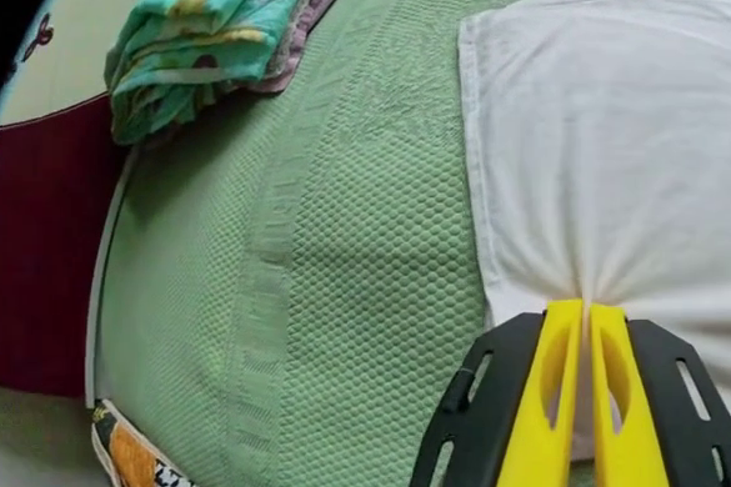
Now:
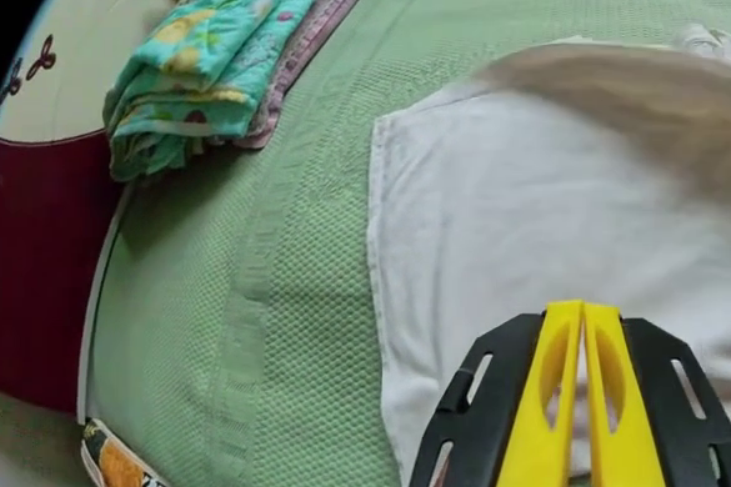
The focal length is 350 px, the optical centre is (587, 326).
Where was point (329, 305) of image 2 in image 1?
[368, 268]
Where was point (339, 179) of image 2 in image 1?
[377, 117]
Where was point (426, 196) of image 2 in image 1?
[494, 134]
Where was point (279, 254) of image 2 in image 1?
[303, 208]
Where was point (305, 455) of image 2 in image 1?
[342, 448]
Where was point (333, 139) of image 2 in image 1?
[367, 74]
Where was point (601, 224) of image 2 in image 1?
[714, 179]
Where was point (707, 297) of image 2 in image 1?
out of view
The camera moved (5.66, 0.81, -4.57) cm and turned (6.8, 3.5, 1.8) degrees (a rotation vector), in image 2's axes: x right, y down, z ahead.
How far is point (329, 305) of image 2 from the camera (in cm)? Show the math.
Same point in image 1: (368, 268)
Lens distortion: too large to triangulate
Estimated depth ≈ 26.2 cm
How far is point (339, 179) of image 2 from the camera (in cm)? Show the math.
Same point in image 1: (377, 117)
Lens distortion: too large to triangulate
Estimated depth ≈ 29.2 cm
